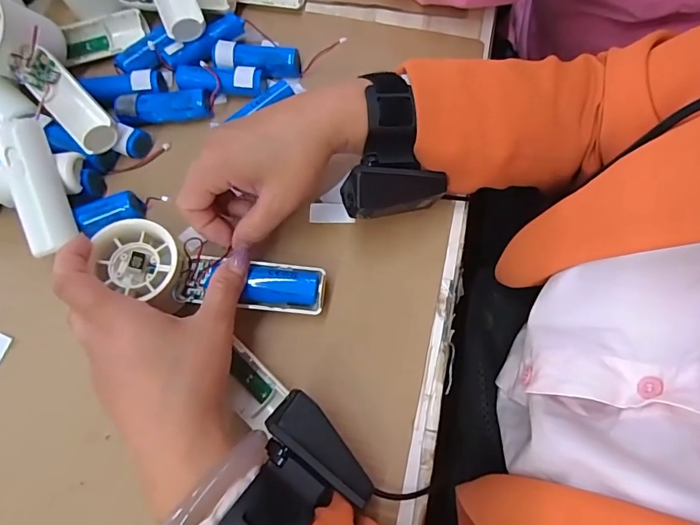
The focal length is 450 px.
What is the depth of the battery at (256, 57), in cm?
38.8
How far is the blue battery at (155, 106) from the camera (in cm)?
36.9
